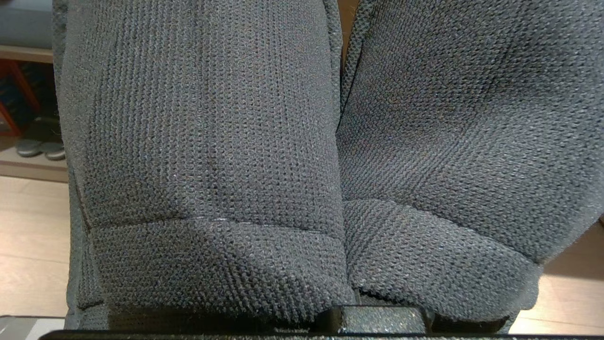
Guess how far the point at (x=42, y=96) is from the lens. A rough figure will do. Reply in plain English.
The camera is 1024 millimeters from the point at (x=42, y=96).
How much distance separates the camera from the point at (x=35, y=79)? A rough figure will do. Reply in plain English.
Depth: 999 millimeters.
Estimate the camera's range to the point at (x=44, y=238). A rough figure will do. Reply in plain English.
The point at (x=44, y=238) sits about 802 millimeters away.
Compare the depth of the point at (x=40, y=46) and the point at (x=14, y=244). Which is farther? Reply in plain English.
Probably the point at (x=14, y=244).
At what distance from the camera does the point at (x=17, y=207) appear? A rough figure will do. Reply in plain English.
The depth is 863 millimeters.
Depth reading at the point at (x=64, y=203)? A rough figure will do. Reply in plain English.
Depth: 876 millimeters.
